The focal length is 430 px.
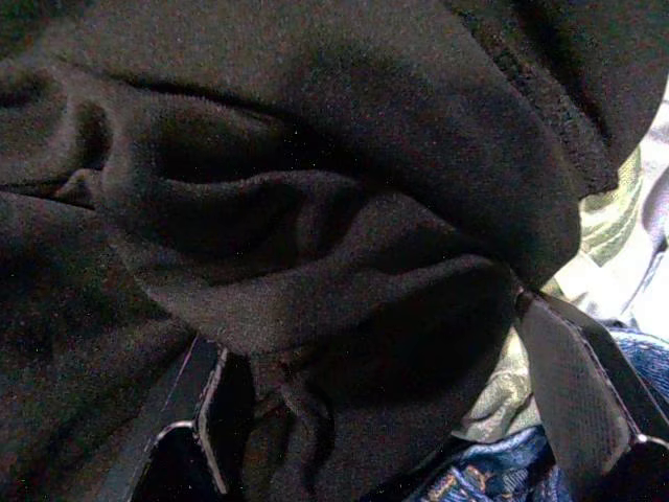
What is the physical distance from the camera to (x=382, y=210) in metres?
0.08

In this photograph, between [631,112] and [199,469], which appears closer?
[199,469]

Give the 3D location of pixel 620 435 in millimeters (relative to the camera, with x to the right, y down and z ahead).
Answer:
(44, 29, 65)

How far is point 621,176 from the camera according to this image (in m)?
0.12

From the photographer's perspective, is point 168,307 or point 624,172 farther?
point 624,172

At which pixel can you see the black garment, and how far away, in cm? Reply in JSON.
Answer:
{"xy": [314, 229], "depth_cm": 7.7}

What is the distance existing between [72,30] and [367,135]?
58 millimetres

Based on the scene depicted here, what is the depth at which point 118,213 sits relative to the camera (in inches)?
2.65

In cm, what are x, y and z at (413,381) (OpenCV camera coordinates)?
(1.7, 3.0, 9.7)

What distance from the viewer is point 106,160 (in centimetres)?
7.3

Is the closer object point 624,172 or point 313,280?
point 313,280

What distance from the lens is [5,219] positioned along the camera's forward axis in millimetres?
79

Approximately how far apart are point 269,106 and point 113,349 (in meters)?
0.06

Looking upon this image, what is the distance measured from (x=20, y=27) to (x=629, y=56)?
12.6cm

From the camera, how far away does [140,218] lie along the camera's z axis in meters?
0.07

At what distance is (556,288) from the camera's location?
0.13m

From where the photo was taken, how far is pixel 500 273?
94 millimetres

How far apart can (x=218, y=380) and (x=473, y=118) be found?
2.58 inches
